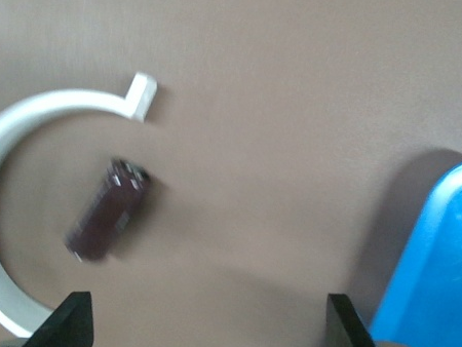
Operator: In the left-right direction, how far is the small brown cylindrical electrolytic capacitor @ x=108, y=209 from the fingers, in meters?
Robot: left: 0.066
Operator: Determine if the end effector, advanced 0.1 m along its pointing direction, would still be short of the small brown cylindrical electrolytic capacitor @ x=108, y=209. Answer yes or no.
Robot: no
